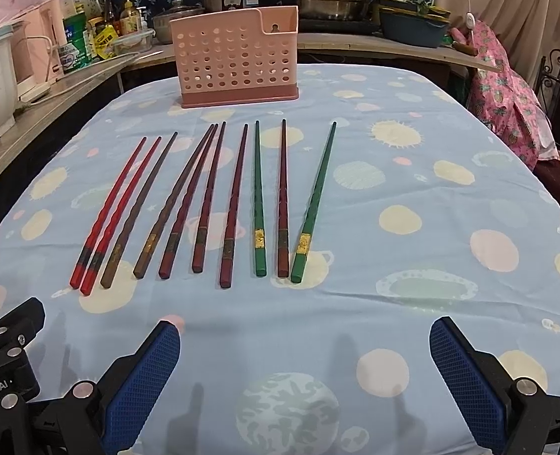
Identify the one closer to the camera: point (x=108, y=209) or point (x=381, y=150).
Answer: point (x=108, y=209)
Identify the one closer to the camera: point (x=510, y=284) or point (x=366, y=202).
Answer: point (x=510, y=284)
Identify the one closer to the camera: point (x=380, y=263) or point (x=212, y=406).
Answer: point (x=212, y=406)
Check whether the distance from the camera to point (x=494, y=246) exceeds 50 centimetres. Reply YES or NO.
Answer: NO
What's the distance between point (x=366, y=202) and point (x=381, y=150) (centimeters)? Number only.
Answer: 9.6
